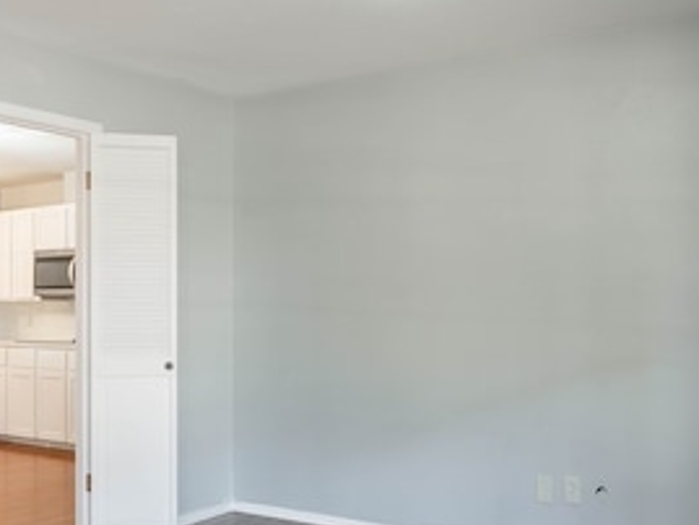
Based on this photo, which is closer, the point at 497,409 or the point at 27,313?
the point at 497,409

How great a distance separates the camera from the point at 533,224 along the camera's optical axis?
4060 millimetres

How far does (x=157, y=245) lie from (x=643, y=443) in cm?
269

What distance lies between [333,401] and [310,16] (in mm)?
2135

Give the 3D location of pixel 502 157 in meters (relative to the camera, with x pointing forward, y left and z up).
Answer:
(4.20, -0.80, 0.53)

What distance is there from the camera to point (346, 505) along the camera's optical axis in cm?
466

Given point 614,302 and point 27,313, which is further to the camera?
point 27,313

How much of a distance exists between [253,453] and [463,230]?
6.49 feet

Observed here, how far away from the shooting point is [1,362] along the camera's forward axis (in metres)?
8.01

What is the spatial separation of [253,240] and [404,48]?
63.0 inches

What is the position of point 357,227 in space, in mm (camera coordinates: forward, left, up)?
(4729, -61, 190)

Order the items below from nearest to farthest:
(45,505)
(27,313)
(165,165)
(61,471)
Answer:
(165,165), (45,505), (61,471), (27,313)

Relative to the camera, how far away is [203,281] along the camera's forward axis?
5.08m

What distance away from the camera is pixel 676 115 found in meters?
3.65

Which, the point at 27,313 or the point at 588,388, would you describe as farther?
the point at 27,313

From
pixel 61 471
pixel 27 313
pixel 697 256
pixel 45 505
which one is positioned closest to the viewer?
pixel 697 256

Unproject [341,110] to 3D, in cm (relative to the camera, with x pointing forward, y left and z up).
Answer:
(483, 3, 87)

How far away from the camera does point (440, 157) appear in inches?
174

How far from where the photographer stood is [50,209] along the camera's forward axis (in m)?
7.84

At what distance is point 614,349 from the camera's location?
12.3 feet

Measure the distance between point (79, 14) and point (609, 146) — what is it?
8.13 ft

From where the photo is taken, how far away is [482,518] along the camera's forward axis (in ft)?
13.6

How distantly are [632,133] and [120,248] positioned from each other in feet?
8.77
